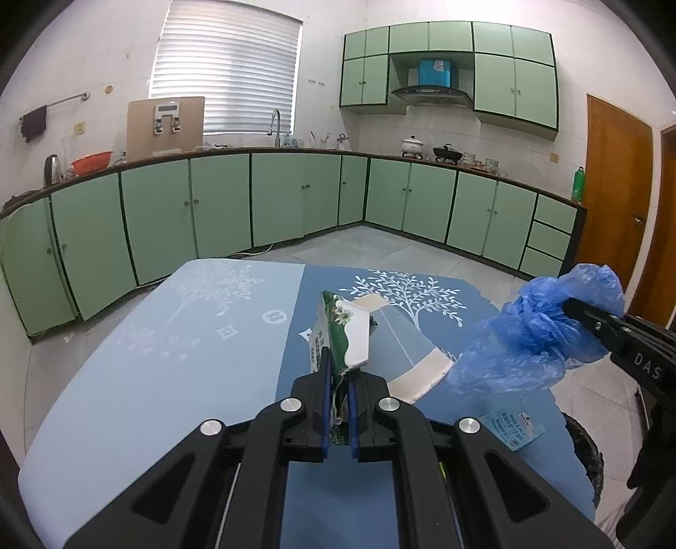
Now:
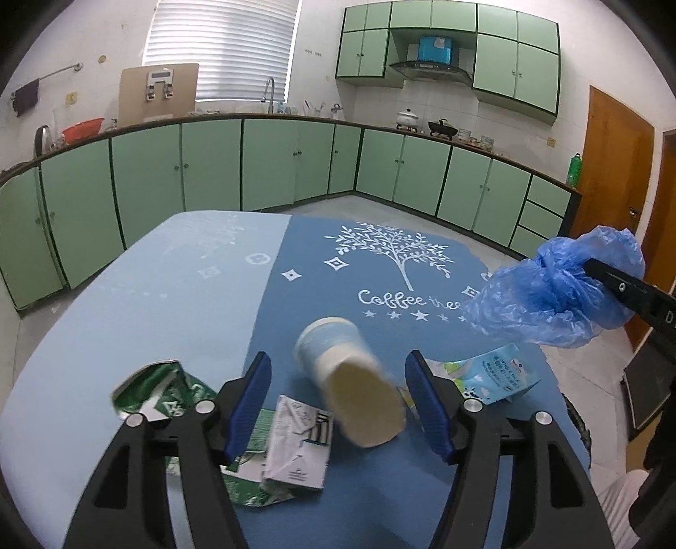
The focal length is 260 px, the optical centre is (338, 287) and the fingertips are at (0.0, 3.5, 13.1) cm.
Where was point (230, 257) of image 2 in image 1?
[246, 315]
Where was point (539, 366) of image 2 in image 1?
[545, 412]
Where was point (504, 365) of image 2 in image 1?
[512, 420]
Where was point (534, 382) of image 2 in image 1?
[540, 433]
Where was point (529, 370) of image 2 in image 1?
[535, 422]
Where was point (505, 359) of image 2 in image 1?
[513, 413]
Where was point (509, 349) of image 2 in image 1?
[517, 402]
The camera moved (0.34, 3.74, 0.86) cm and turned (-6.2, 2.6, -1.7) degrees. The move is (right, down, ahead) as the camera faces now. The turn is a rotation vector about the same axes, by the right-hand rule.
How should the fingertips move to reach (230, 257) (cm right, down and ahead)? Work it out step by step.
Same point in image 1: (246, 315)
Lens distortion: too large to triangulate
Depth by eye ≈ 32.2 cm
Right of the camera ≈ -14.3 cm
Down from the camera ≈ -4.0 cm
From the fingertips = (right, down, depth) − fingertips = (-14.3, -4.0, 32.2) − (0.0, 3.5, 13.1) = (-14.3, -7.5, 19.1) cm
Between the fingers? no
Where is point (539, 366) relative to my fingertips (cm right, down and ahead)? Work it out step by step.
Same point in image 1: (545, 412)
Lens distortion: too large to triangulate
Depth by eye ≈ 21.6 cm
Right of the camera ≈ 22.5 cm
Down from the camera ≈ 8.8 cm
From the fingertips = (right, down, depth) − fingertips = (22.5, 8.8, 21.6) − (0.0, 3.5, 13.1) = (22.5, 5.3, 8.5) cm
Between the fingers? no
